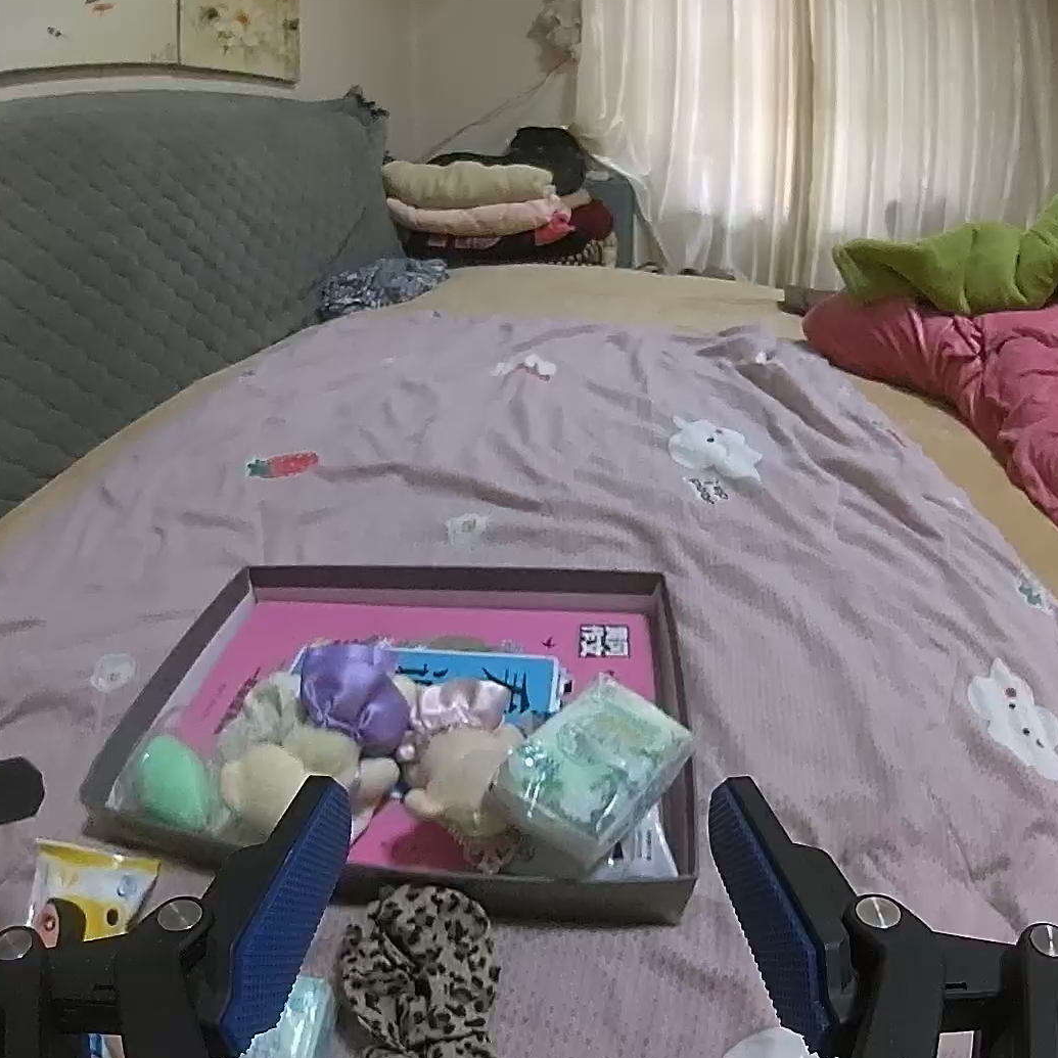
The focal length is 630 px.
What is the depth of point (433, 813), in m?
0.251
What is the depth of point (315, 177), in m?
1.157
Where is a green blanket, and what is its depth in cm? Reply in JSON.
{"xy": [1017, 263], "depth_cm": 64.5}
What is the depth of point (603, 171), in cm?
217.1
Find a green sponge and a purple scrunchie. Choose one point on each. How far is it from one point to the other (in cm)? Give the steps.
Green sponge: pixel (171, 786), depth ≈ 26.0 cm
Purple scrunchie: pixel (348, 702), depth ≈ 27.1 cm
Gap across the image ≈ 10.2 cm
Depth gap = 27.1 − 26.0 = 1.1 cm
Distance = √(gap across the image² + depth gap²) = √(10.2² + 1.1²) = 10.3 cm
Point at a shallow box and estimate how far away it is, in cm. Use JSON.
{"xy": [675, 677], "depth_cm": 33.9}
